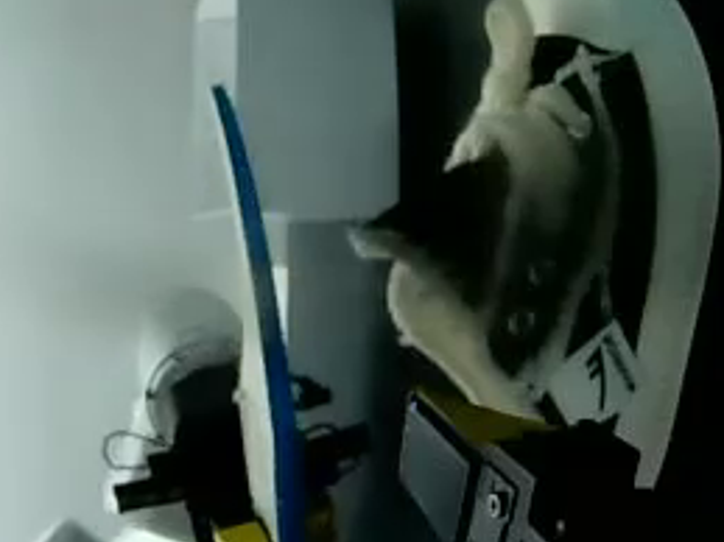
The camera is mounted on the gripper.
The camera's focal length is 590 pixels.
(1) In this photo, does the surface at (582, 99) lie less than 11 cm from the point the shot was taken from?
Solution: no
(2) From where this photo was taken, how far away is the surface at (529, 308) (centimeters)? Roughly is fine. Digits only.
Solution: 20
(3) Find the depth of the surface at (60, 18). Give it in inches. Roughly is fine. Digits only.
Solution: 58
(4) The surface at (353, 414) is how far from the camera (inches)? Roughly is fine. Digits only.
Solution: 23
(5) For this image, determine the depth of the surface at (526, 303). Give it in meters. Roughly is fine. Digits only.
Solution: 0.20
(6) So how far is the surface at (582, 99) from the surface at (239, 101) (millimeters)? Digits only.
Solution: 303
